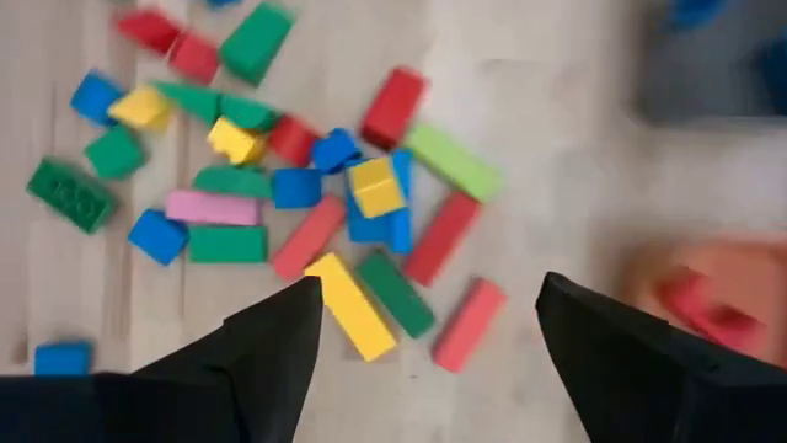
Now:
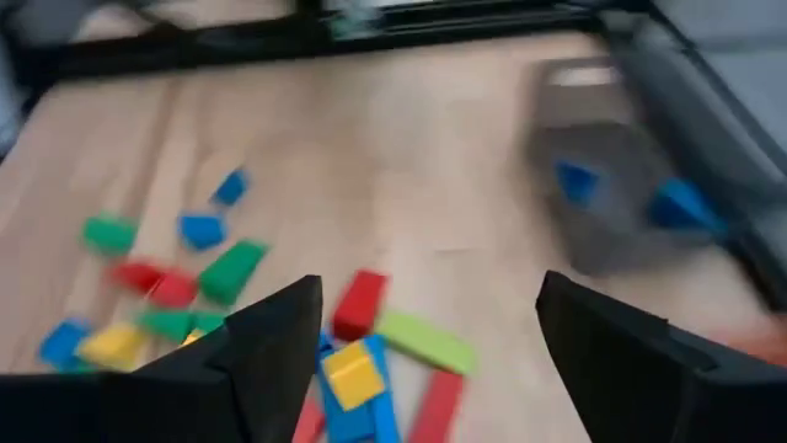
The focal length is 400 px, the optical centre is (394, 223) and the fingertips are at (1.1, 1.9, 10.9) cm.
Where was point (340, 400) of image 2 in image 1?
[361, 210]
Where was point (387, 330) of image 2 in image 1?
[416, 145]
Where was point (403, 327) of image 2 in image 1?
[433, 145]
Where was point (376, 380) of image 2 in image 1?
[398, 198]
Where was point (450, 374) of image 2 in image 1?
[467, 198]
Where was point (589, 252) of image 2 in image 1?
[660, 98]
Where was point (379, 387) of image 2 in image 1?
[399, 203]
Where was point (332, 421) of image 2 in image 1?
[353, 222]
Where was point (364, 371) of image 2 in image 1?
[387, 190]
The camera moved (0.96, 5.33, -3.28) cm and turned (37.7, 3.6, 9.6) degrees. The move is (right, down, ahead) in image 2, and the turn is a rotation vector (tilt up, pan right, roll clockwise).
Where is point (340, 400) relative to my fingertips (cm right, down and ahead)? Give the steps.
In image 1: (361, 210)
Lens distortion: small
Without the rotation = (361, 210) rotated by (-37.7, -3.6, -9.6) degrees = (348, 522)
Shift in y = 522 − 400 = 122 px
Pixels from centre = 522 − 223 = 299 px
Depth = (focal length × move down − pixels from centre × move ahead) ÷ shift = (400 × 5.33 − 299 × (-3.28)) ÷ 122 = (2132 − (-980.72)) ÷ 122 = 3112.72 ÷ 122 = 25.5 cm
Right of the camera = (x − centre x) × depth ÷ focal length = (340 − 394) × 25.5 ÷ 400 = -3.4 cm
Down from the camera = (y − centre y) × depth ÷ focal length = (400 − 223) × 25.5 ÷ 400 = 11.3 cm
From the fingertips = (right, down, depth) − fingertips = (-3.4, 11.3, 25.5) − (1.1, 1.9, 10.9) = (-4.5, 9.4, 14.6) cm
If I closed now, would that point be between the fingertips? no
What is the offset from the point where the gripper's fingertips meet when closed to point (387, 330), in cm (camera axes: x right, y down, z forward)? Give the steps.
In image 1: (416, 145)
Lens distortion: small
Without the rotation = (416, 145) rotated by (-37.7, -3.6, -9.6) degrees = (401, 422)
Shift in y = 422 − 330 = 92 px
Pixels from centre = 422 − 223 = 199 px
Depth = (focal length × move down − pixels from centre × move ahead) ÷ shift = (400 × 5.33 − 199 × (-3.28)) ÷ 92 = (2132 − (-652.72)) ÷ 92 = 2784.72 ÷ 92 = 30.3 cm
Right of the camera = (x − centre x) × depth ÷ focal length = (387 − 394) × 30.3 ÷ 400 = -0.5 cm
Down from the camera = (y − centre y) × depth ÷ focal length = (330 − 223) × 30.3 ÷ 400 = 8.1 cm
From the fingertips = (right, down, depth) − fingertips = (-0.5, 8.1, 30.3) − (1.1, 1.9, 10.9) = (-1.6, 6.2, 19.4) cm
If I closed now, would that point be between the fingertips? no
